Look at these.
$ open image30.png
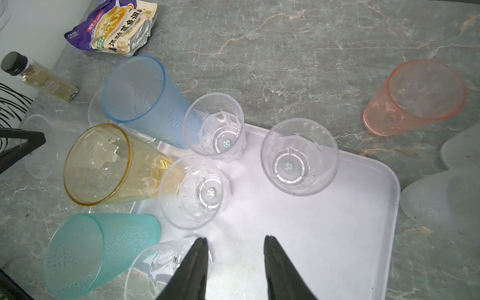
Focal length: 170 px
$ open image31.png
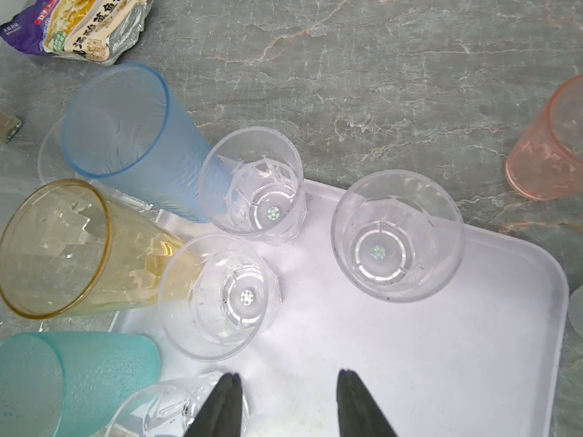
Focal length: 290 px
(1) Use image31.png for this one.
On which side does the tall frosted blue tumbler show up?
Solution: Left
